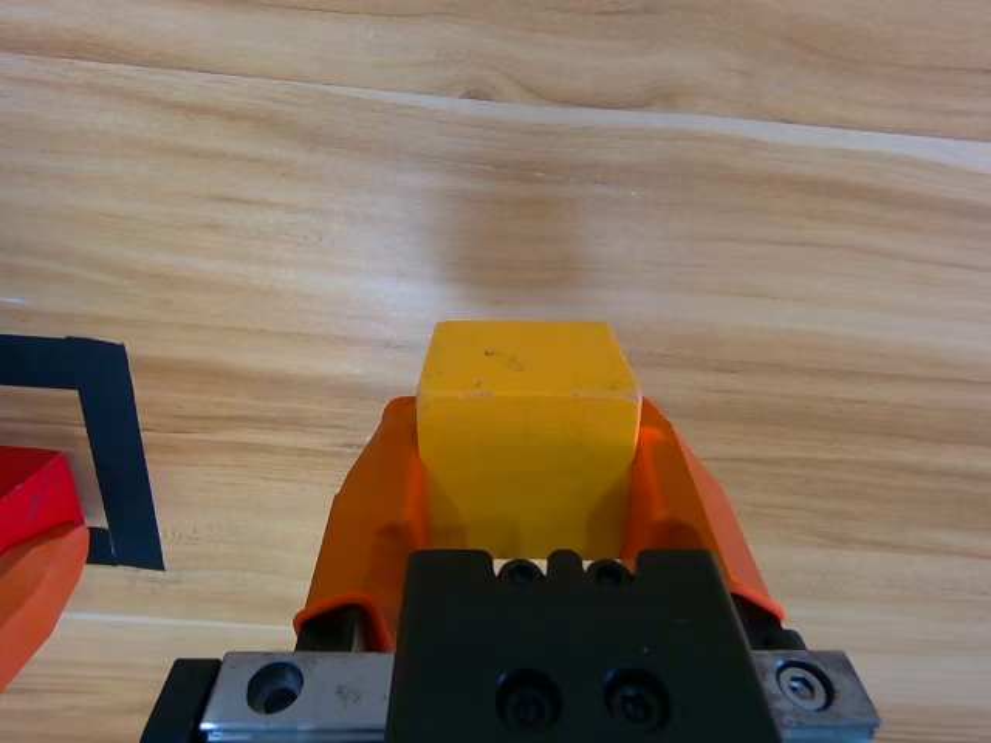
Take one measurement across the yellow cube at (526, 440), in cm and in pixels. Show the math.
Actual size ~ 4.2 cm
Opposite edges: (418, 440), (635, 440)
Apparent size = 635 - 418 = 217 px
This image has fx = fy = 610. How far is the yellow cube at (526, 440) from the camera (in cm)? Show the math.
Depth = focal length * actual size / apparent size = 610 * 4.2 / 217 = 11.8 cm
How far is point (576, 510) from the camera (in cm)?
12.5
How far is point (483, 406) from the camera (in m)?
0.114
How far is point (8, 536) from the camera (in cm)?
19.3
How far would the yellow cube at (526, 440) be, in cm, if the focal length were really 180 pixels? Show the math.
Depth = focal length * actual size / apparent size = 180 * 4.2 / 217 = 3.5 cm
